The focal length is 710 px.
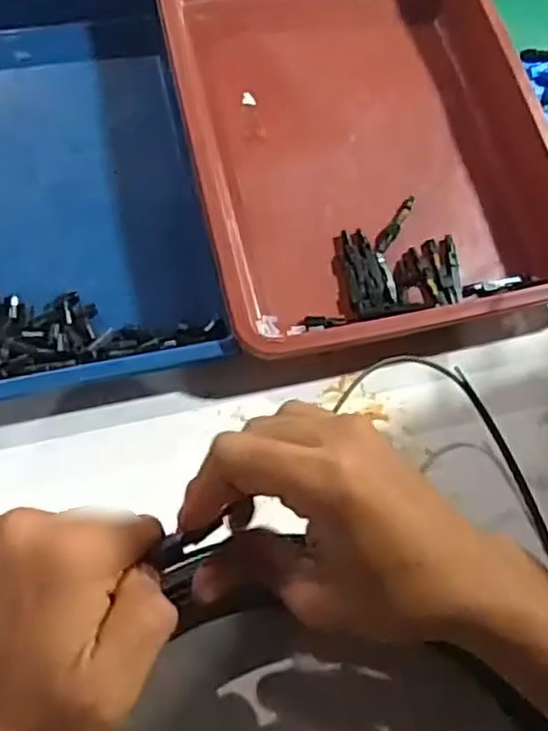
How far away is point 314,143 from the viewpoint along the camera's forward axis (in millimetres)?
541

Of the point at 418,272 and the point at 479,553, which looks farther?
the point at 418,272

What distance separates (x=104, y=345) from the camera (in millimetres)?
465

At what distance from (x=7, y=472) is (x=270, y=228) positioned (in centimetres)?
24.2

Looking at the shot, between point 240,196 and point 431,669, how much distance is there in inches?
13.08

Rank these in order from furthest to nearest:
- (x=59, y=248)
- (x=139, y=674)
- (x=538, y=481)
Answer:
(x=59, y=248)
(x=538, y=481)
(x=139, y=674)

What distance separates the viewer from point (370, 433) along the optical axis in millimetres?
286

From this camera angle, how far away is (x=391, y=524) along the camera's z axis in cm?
26.4

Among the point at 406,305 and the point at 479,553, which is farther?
the point at 406,305

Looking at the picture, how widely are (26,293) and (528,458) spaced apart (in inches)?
13.32

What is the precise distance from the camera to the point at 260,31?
1.812 ft

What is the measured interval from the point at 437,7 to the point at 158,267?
0.340 m

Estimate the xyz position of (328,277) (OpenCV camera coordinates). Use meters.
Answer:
(0.039, -0.065, 0.509)

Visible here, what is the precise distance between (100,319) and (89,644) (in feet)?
0.840

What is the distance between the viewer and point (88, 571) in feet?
0.900

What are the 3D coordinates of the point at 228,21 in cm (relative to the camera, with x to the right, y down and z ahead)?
(-3.7, -27.9, 54.8)

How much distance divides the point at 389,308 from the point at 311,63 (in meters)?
0.219

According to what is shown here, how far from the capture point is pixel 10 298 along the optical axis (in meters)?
0.468

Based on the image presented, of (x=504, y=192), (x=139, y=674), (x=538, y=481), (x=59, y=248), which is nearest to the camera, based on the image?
(x=139, y=674)

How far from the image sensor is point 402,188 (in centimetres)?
53.6

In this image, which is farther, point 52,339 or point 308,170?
point 308,170

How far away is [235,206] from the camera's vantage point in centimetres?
51.5

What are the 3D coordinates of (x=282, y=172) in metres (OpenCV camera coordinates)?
(0.006, -0.149, 0.532)
